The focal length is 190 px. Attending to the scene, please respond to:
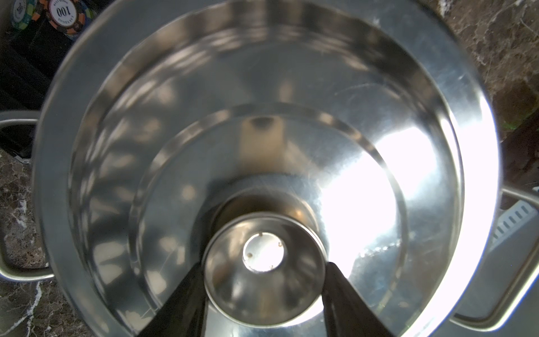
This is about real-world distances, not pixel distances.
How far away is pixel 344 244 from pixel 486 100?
92 millimetres

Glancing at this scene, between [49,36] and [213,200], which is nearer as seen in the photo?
[213,200]

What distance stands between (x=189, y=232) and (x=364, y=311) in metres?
0.091

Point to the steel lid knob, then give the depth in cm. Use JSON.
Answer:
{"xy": [233, 292], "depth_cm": 10.1}

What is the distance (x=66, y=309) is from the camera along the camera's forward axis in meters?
0.323

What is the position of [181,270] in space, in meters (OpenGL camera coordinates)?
(-0.050, -0.060, -0.112)

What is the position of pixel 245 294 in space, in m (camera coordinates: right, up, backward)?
(-0.010, -0.067, -0.103)

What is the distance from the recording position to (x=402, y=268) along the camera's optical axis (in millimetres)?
118

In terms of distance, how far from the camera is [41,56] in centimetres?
21.9

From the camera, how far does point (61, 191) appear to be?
10.1cm

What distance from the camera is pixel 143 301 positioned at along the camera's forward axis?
115 millimetres

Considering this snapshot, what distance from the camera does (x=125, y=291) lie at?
11.4 cm

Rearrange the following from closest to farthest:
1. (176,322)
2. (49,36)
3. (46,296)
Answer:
(176,322) → (49,36) → (46,296)

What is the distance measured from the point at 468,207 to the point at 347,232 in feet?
0.234

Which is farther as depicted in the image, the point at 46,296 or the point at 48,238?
the point at 46,296

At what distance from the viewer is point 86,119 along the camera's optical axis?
0.316 ft

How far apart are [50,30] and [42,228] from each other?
23.9 cm

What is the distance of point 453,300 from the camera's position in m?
0.114
